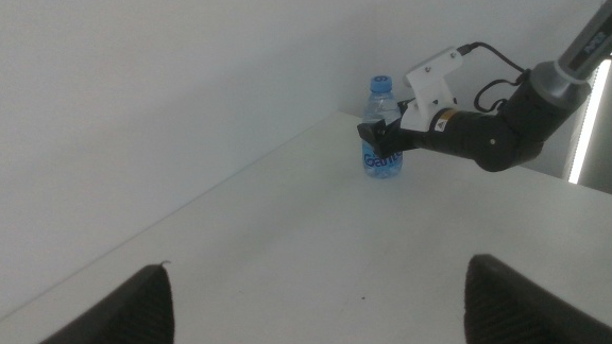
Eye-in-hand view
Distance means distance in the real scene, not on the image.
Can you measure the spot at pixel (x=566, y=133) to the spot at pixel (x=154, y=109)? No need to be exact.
26 in
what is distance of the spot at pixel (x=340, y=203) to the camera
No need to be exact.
29 in
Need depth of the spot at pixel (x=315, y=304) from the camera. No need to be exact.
23 in
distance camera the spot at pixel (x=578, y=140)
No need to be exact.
32 in
